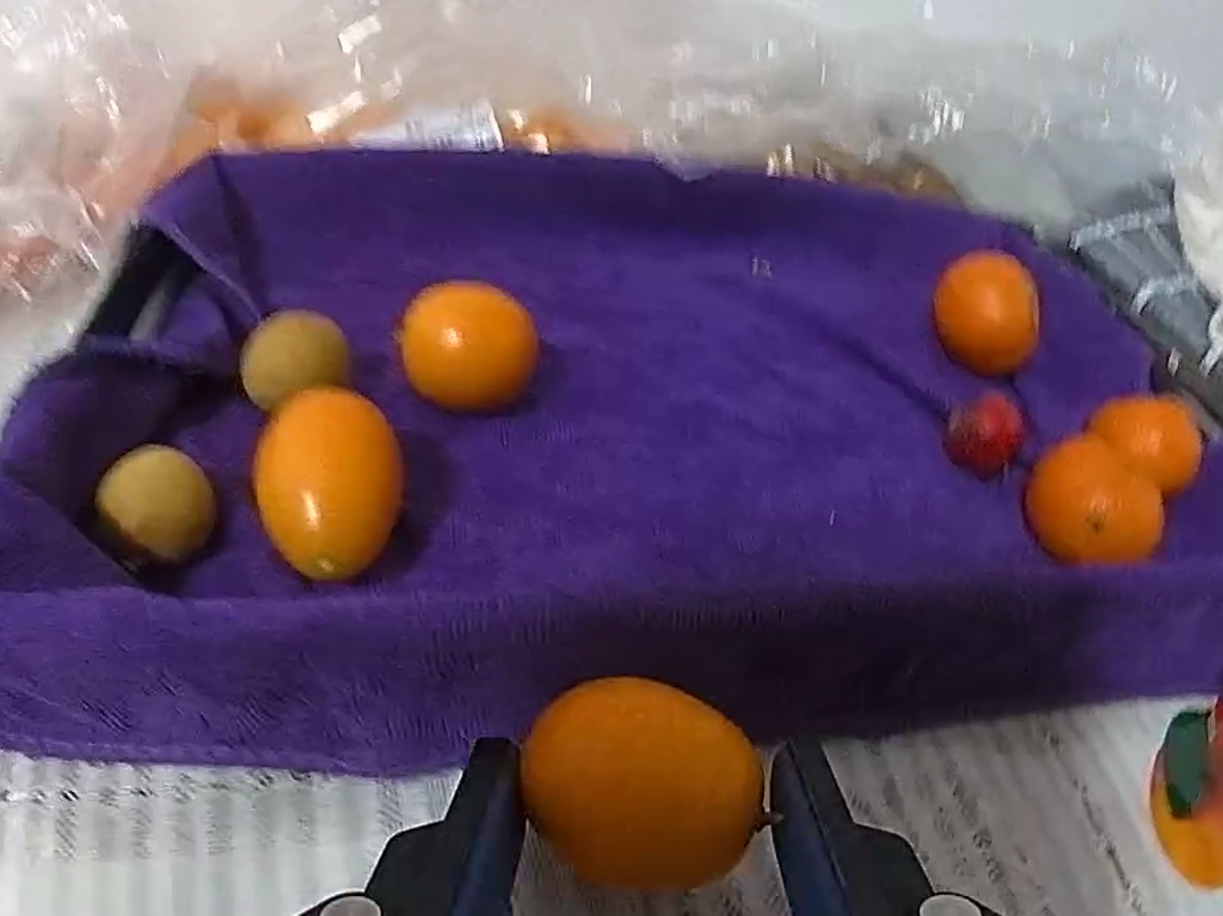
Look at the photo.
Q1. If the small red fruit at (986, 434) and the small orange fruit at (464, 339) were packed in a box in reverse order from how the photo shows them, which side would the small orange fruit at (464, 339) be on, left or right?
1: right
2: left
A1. 1

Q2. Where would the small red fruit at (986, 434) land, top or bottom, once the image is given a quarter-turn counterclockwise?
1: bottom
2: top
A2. 2

